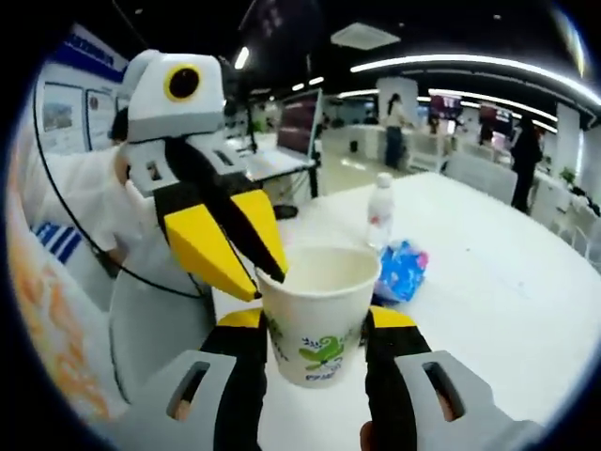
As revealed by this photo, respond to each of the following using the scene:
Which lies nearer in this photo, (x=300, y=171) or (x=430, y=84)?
(x=300, y=171)

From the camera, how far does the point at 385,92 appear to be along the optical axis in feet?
13.03

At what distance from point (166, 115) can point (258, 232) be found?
0.337 ft

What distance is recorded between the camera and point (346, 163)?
4212mm

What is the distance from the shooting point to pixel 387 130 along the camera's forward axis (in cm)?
327.4

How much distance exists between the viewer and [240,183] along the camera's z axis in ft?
0.34

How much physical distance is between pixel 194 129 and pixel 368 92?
18.001 feet

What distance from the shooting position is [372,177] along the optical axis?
3.34 m

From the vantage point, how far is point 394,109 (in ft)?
9.94

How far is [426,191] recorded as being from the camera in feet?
2.50

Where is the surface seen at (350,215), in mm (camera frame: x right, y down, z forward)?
(122, -12, 611)

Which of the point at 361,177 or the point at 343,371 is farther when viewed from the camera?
the point at 361,177

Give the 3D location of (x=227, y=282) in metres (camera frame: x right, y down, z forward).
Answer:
(-0.032, 0.024, 0.069)

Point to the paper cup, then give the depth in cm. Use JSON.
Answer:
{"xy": [319, 315], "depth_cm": 7.4}

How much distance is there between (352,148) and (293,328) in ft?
16.63

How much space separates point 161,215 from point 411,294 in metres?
0.36

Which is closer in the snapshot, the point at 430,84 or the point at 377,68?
the point at 430,84

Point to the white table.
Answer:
[487, 273]

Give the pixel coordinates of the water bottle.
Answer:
(380,212)

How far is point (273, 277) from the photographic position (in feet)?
0.27
